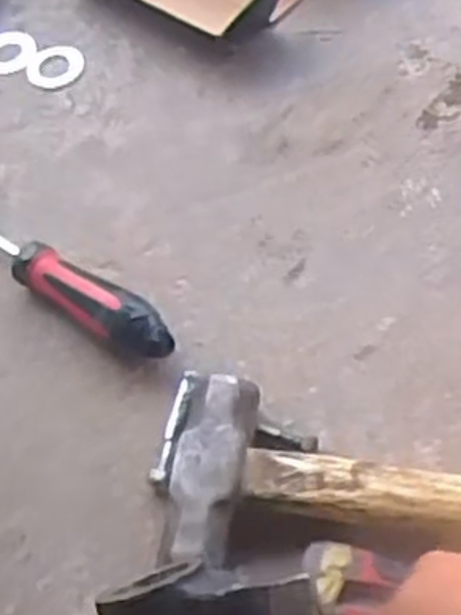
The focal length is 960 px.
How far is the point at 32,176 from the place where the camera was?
0.659m

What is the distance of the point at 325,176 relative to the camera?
2.097 feet

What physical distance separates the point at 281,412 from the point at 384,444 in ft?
0.199

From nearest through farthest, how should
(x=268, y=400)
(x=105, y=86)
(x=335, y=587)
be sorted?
1. (x=335, y=587)
2. (x=268, y=400)
3. (x=105, y=86)

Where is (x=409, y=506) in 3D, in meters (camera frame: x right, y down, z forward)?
(0.090, 0.099, 0.492)

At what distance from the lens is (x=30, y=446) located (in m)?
0.570

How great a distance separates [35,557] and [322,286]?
22.0 cm

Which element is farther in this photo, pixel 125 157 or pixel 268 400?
pixel 125 157

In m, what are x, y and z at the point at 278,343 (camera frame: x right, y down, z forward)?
(0.029, 0.021, 0.580)

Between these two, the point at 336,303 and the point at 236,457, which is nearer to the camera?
the point at 236,457

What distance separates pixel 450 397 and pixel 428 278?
0.081m

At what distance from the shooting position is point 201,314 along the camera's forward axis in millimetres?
594

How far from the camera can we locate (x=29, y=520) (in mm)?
550

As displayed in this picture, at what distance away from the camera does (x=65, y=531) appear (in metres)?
0.545

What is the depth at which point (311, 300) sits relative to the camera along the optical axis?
593mm

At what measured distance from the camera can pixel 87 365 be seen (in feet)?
1.914

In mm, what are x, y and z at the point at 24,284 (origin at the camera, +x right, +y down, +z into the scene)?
(-124, -15, 603)

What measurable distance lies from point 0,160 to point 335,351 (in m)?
0.268

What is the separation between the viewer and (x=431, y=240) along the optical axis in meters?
0.607

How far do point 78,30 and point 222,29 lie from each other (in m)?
0.117

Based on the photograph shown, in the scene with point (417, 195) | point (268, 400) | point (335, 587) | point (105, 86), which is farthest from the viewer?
point (105, 86)

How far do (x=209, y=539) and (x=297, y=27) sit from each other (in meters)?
0.377
